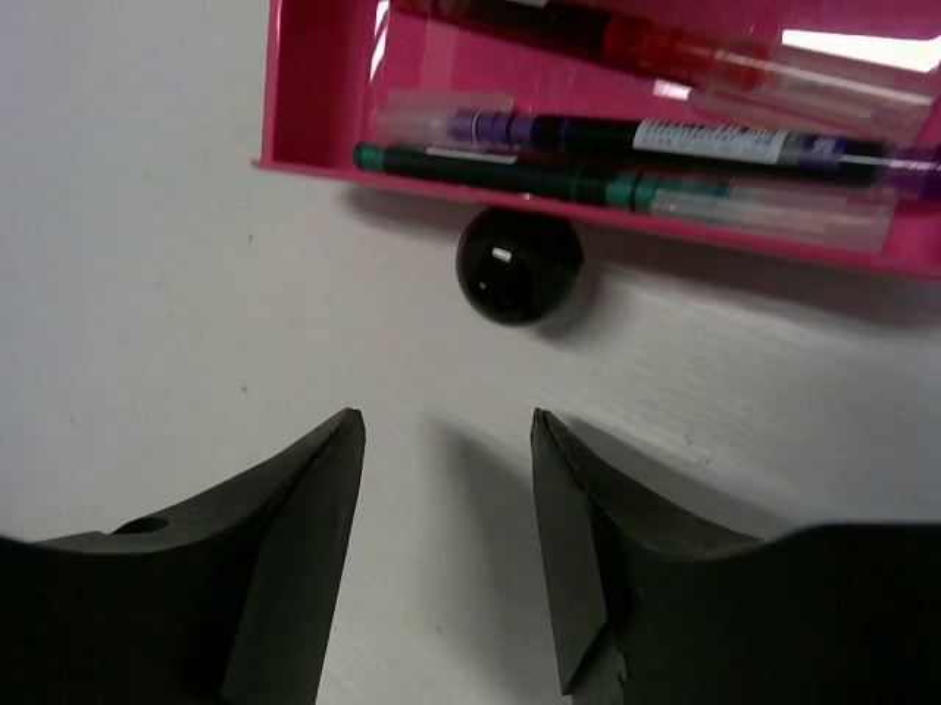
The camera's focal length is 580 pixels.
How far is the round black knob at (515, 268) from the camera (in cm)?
13.9
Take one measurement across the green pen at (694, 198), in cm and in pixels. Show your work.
Real size ≈ 14.1 cm
Opposite edges: (354, 150), (889, 226)
Apparent size = √((889 − 354)² + (226 − 150)²) = 540 px
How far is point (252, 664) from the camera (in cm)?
7.6
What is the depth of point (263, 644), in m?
0.079
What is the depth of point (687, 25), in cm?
12.9
